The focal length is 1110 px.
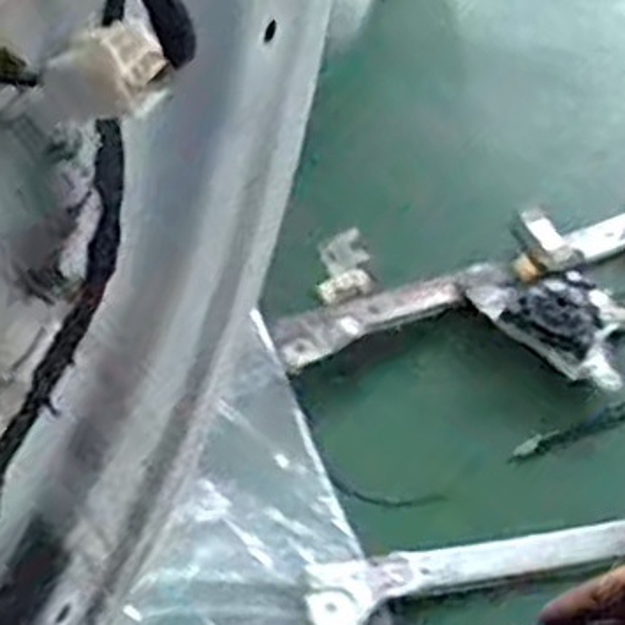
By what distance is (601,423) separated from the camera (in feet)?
3.394

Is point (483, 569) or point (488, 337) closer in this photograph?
point (483, 569)

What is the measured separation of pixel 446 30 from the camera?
5.067 feet

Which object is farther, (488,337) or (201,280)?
(488,337)

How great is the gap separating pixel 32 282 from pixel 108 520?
9.7cm

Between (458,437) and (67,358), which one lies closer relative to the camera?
(67,358)

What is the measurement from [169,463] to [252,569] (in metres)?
0.537

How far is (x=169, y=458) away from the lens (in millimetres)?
405

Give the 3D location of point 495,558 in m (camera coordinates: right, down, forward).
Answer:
(0.154, 0.207, 0.913)

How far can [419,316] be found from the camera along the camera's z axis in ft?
3.466

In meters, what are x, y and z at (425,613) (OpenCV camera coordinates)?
(0.092, 0.247, 0.892)

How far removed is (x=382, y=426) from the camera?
3.399 ft

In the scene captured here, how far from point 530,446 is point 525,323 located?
0.417 ft

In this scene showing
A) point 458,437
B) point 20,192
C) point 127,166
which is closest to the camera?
point 20,192

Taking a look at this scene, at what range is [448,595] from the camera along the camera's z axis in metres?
0.905

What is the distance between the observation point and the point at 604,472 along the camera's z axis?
3.398 feet

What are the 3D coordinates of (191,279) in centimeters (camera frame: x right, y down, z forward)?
(-4.2, -1.1, 38.5)

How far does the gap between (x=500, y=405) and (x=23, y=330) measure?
75.9 centimetres

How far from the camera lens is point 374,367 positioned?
104.0cm

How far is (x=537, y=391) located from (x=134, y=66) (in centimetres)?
83.7

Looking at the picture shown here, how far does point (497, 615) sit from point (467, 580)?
0.124 feet

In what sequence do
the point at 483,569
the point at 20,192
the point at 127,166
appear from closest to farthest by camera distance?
1. the point at 20,192
2. the point at 127,166
3. the point at 483,569

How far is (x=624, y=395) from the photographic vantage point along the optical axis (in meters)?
1.027
